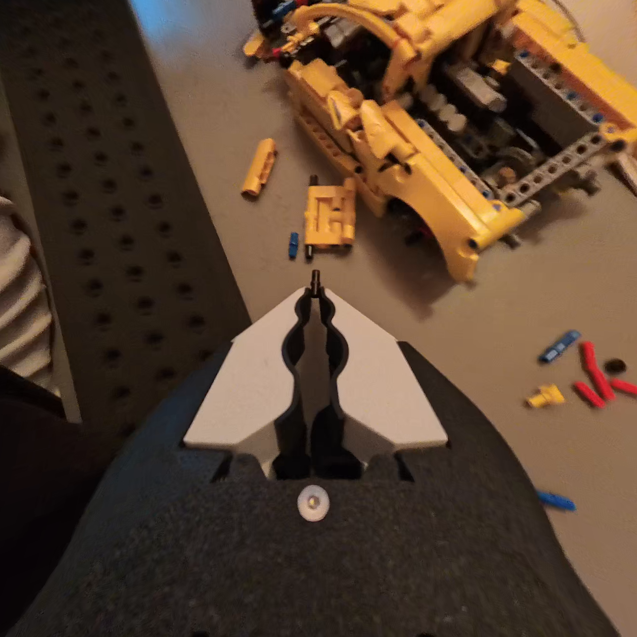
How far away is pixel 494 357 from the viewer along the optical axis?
6.03 inches

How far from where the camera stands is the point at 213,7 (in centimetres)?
21.8

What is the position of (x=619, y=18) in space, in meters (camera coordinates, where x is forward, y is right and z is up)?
(0.152, 0.170, 0.170)

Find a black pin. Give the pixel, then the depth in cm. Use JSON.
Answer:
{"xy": [315, 281], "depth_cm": 14.9}

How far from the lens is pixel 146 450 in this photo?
0.204 ft

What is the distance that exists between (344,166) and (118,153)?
14.8 cm

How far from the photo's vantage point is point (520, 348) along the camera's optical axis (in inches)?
6.01

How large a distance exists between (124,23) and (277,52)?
0.132 meters

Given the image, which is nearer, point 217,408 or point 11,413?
point 217,408

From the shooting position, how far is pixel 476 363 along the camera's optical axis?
6.05 inches

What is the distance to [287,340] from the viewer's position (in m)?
0.097

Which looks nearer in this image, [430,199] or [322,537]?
[322,537]

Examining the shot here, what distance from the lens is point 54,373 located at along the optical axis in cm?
17.5

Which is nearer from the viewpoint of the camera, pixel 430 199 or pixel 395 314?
pixel 430 199

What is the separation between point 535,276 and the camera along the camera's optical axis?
15.8 cm

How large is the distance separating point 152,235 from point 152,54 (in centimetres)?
17.3

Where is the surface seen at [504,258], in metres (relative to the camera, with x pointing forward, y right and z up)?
(0.162, 0.113, 0.036)

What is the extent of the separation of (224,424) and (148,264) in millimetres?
134

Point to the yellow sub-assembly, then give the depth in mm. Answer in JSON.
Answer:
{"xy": [330, 215], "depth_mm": 170}
